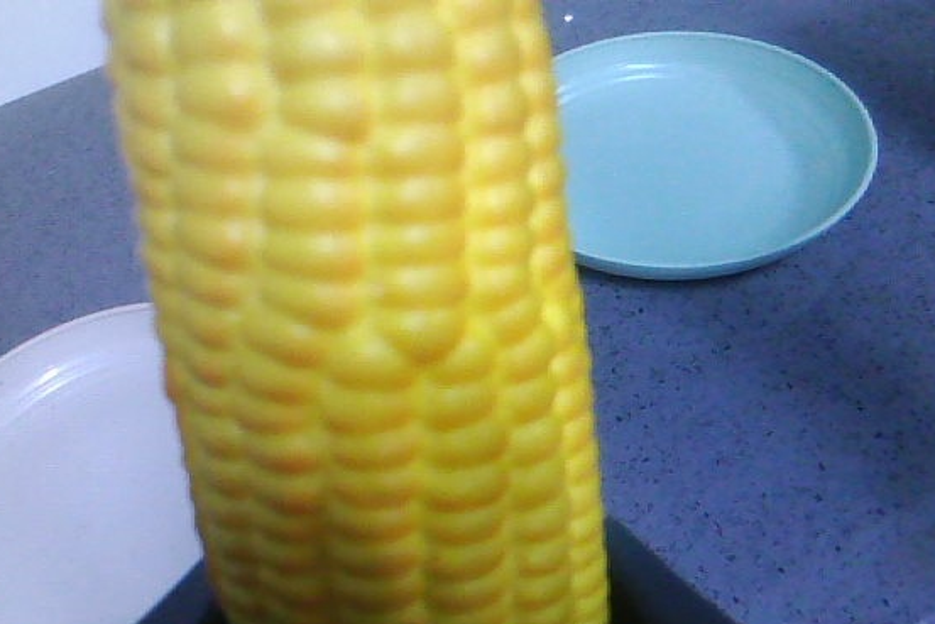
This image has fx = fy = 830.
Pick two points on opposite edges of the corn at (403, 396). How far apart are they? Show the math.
Real span ≈ 4.2 cm
Opposite edges: (180, 426), (589, 373)
Apparent span = √((589 − 180)² + (426 − 373)²) = 412 px
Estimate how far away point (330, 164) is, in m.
0.068
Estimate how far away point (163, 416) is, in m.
0.384
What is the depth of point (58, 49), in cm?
58.8
